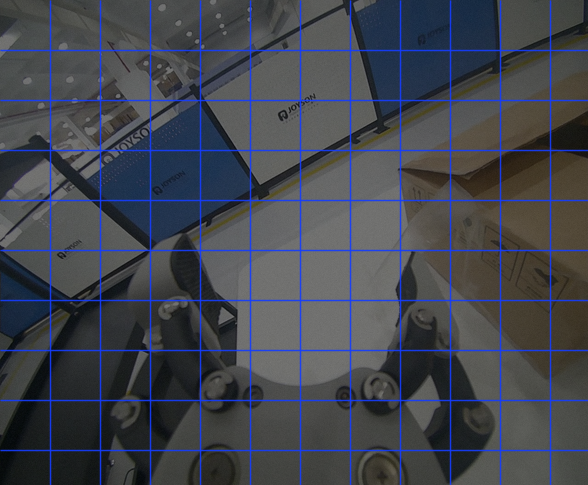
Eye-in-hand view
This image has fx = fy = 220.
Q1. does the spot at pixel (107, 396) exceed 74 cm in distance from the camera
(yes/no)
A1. no

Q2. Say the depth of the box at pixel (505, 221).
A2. Maybe 16.5 cm.

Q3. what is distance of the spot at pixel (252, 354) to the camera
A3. The spot at pixel (252, 354) sits about 37.7 cm away.

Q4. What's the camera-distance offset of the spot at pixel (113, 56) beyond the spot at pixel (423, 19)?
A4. About 229.4 cm further away.

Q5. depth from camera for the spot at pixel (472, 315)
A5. I'd estimate 26.9 cm.

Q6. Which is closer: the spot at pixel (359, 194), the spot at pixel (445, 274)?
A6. The spot at pixel (445, 274) is the nearer one.

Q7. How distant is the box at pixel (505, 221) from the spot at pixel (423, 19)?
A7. Roughly 269.0 cm in a straight line.

